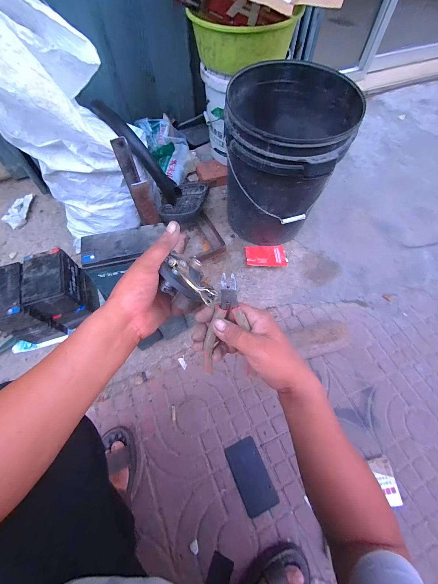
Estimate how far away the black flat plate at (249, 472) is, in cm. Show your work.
Edges: (236, 442), (265, 512)
Physical size ≈ 20.0 cm
Apparent size = √((265 - 236)² + (512 - 442)²) = 76 px
Focal length ≈ 240 px
Distance from the camera = focal length · physical size / apparent size = 240 · 20.0 / 76 = 63.2 cm
